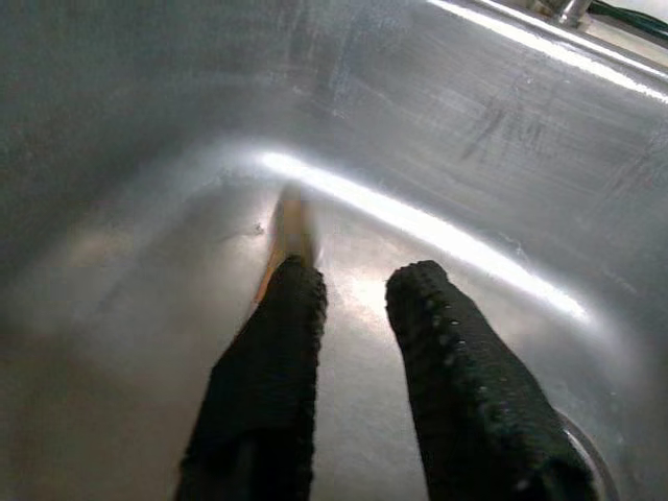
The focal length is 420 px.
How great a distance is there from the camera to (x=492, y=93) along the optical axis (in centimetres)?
28.2

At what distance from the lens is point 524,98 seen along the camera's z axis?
0.278 m

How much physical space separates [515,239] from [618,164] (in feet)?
0.298

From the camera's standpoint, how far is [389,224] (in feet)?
1.157

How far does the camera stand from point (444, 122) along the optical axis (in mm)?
304

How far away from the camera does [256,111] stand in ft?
1.065

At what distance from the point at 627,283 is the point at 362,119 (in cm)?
23.8

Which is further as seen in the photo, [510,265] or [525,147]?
[510,265]

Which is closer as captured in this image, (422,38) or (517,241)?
(422,38)

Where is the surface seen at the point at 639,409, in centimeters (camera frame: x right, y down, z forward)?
(21.5, 11.4, 29.3)

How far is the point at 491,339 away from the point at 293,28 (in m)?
0.274

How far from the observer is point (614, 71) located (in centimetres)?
25.9

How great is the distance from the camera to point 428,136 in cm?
31.3

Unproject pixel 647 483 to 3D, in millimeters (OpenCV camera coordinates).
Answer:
(198, 149, 264)

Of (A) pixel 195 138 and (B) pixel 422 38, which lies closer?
(B) pixel 422 38

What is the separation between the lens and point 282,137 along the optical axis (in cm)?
34.0

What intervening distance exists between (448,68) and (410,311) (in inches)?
9.61
